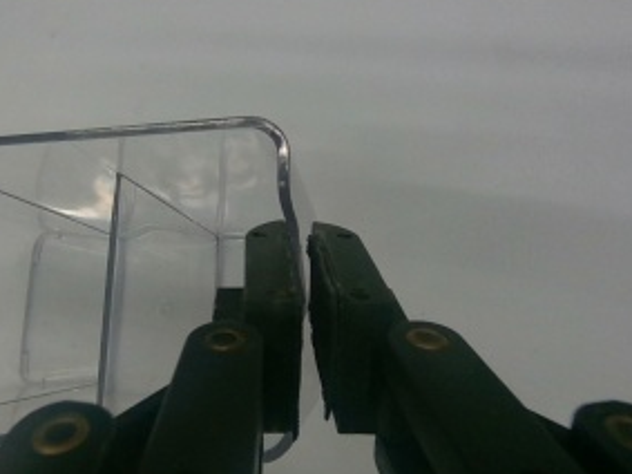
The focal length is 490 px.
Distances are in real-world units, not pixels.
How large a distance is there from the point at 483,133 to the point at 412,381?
0.140 metres

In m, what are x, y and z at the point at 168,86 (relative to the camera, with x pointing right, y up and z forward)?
(-0.064, 0.065, 0.203)

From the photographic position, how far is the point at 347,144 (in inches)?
7.43

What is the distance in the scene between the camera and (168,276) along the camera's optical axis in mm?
188

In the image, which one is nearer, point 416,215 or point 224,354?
point 224,354

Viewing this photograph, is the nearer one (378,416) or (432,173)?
(378,416)

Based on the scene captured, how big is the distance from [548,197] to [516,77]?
4.6 cm

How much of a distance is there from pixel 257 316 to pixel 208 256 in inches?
4.67

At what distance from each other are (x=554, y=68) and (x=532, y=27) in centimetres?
1.8

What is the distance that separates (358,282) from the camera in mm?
84

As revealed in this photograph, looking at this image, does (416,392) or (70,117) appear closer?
(416,392)

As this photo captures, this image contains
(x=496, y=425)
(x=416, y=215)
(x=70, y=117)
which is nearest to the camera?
(x=496, y=425)

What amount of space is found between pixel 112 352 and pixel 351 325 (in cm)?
13.9

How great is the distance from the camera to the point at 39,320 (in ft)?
0.623

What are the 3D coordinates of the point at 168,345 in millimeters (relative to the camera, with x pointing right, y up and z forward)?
(-57, -42, 182)

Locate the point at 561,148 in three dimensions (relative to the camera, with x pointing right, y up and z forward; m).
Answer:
(0.084, 0.031, 0.179)

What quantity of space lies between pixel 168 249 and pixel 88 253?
36 mm

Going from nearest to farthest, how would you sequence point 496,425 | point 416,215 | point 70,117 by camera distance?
point 496,425
point 416,215
point 70,117

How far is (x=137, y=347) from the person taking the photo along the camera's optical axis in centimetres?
18.3

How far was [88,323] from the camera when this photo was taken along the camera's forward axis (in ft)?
0.612

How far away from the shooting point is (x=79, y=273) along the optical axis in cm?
19.2

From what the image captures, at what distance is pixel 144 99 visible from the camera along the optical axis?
203mm

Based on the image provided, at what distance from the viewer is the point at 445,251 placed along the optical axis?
0.583 feet
